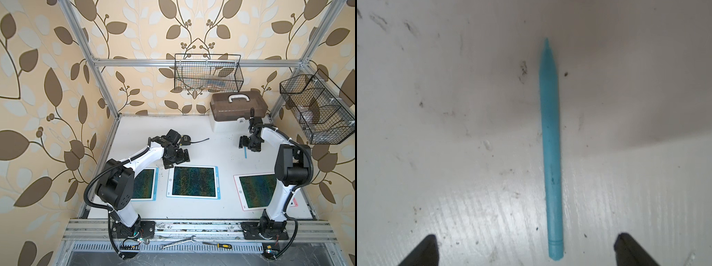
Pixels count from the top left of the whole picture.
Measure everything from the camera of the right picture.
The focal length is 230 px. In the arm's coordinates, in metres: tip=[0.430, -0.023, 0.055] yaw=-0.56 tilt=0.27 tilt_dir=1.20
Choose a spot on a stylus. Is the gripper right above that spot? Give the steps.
Stylus: at (550, 147)
Going straight down, the gripper lands at: (524, 198)
Gap right in the image ≈ 0.013 m
Gap up in the image ≈ 0.030 m
Image right, in the arm's axes = (cos(yaw), sin(yaw)) = (cos(-0.56), sin(-0.56)) = (0.847, -0.531)
Image up, in the arm's axes = (-sin(yaw), cos(yaw)) = (0.531, 0.847)
Move = gap right · image right + gap up · image up = 0.013 · (0.847, -0.531) + 0.030 · (0.531, 0.847) = (0.027, 0.019) m
Target = tip + move = (0.430, -0.023) + (0.027, 0.019) = (0.457, -0.004) m
Distance to move = √(0.027² + 0.019²) = 0.033 m
Lined up (within 0.02 m)? 0.033 ≥ 0.02, so no
